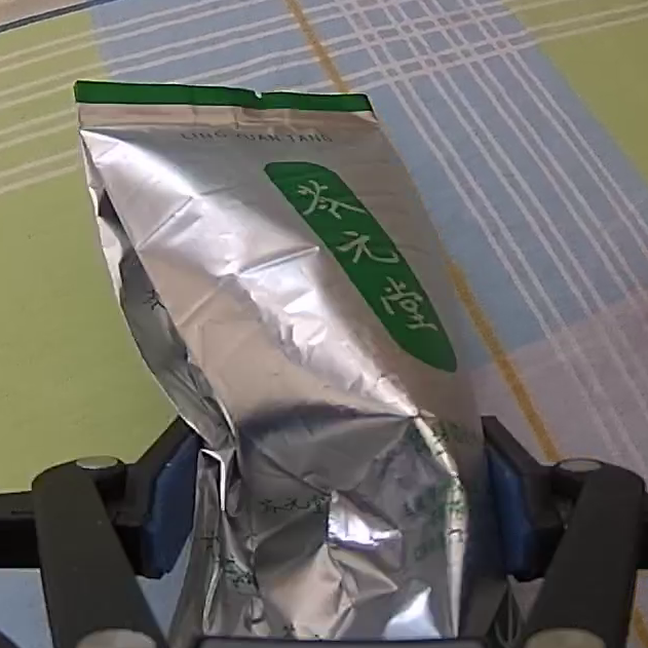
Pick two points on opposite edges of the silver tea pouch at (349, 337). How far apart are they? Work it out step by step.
Actual size ≈ 5.6 cm
Edge pixels: (163, 387), (456, 309)
Size in the image = √((456 − 163)² + (387 − 309)²) = 303 px
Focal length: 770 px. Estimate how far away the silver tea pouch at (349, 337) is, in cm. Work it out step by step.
Distance = focal length × actual size ÷ size in the image = 770 × 5.6 ÷ 303 = 14.2 cm
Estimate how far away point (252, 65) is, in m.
0.245
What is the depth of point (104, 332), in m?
0.194
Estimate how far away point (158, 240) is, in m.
0.140
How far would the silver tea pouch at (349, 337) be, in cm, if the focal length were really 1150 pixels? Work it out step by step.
Distance = focal length × actual size ÷ size in the image = 1150 × 5.6 ÷ 303 = 21.3 cm
